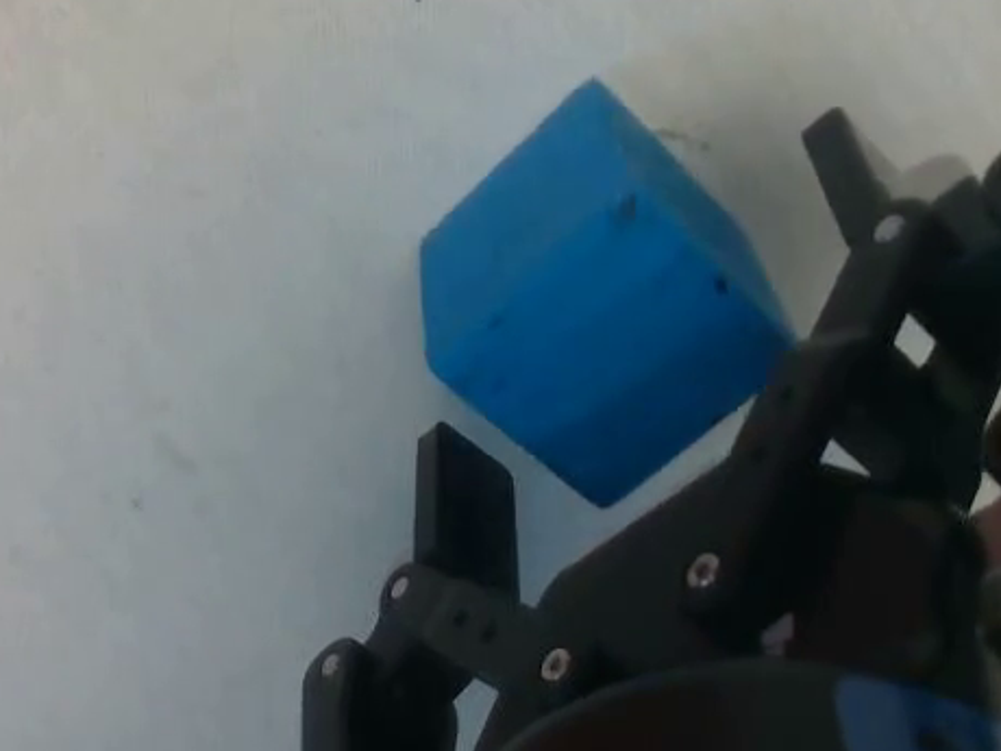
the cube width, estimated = 6.7 centimetres.
